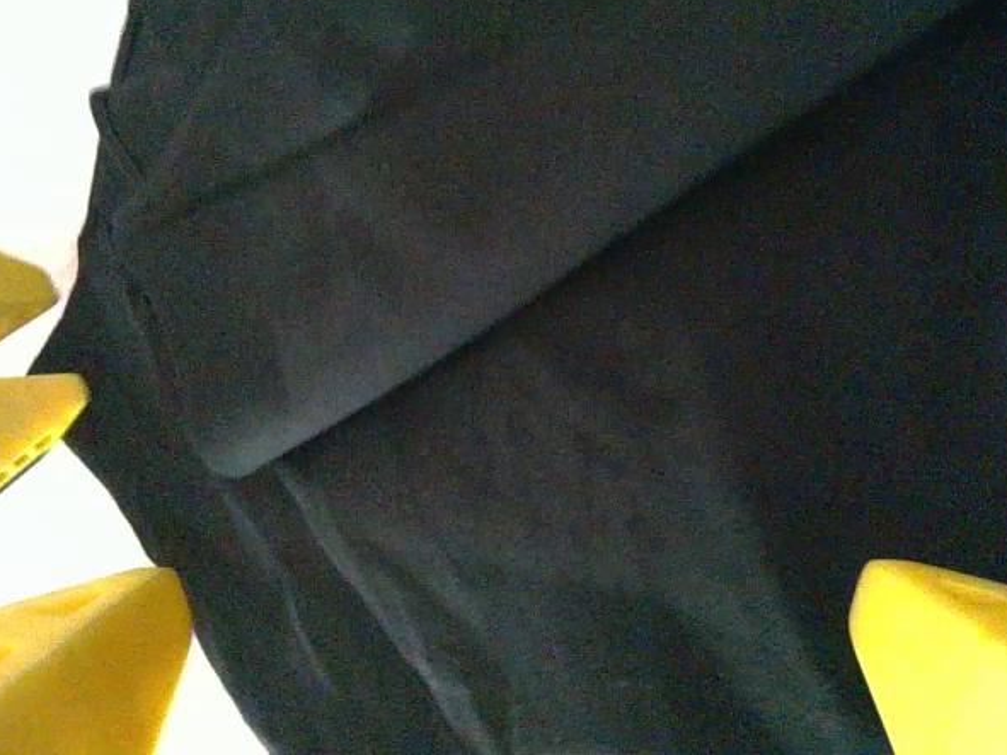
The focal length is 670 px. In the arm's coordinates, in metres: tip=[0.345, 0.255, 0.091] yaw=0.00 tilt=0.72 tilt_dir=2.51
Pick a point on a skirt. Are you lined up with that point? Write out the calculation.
Skirt: at (617, 416)
Where the gripper would land if lowered vertically: (695, 490)
Offset right in the image ≈ -0.020 m
Offset up in the image ≈ 0.014 m
Image right, in the arm's axes = (cos(yaw), sin(yaw)) = (cos(0.00), sin(0.00)) = (1.000, 0.000)
Image up, in the arm's axes = (-sin(yaw), cos(yaw)) = (0.000, 1.000)
Move = offset right × image right + offset up × image up = -0.020 × (1.000, 0.000) + 0.014 × (0.000, 1.000) = (-0.020, 0.014) m
Goal = tip + move = (0.345, 0.255) + (-0.020, 0.014) = (0.325, 0.269) m
Distance to move = √((-0.020)² + 0.014²) = 0.024 m
Lined up (within 0.02 m)? 0.024 ≥ 0.02, so no
